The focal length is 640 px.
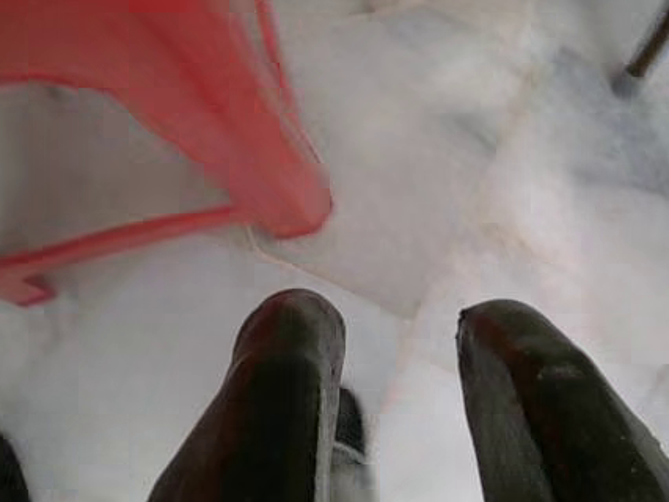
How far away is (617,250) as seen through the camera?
2.038 feet

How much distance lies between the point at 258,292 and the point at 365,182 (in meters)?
0.151

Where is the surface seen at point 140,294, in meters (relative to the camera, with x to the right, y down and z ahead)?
(-0.185, 0.042, 0.625)

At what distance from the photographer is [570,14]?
648mm

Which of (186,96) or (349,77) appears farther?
(349,77)

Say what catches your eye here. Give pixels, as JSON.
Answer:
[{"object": "stool", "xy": [68, 22]}]

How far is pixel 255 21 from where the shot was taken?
2.125 feet

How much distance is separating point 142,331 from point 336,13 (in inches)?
14.66

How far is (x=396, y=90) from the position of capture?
649 millimetres

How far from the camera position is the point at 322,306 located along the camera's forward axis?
0.093m

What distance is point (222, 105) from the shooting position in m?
0.366

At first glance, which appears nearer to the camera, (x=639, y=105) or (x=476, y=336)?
(x=476, y=336)

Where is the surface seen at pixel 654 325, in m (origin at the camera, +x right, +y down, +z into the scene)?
(0.321, 0.074, 0.613)

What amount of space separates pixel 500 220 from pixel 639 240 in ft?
0.472

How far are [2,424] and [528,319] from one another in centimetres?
64.8

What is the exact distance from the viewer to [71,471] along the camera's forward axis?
607 mm

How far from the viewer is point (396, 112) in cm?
64.6
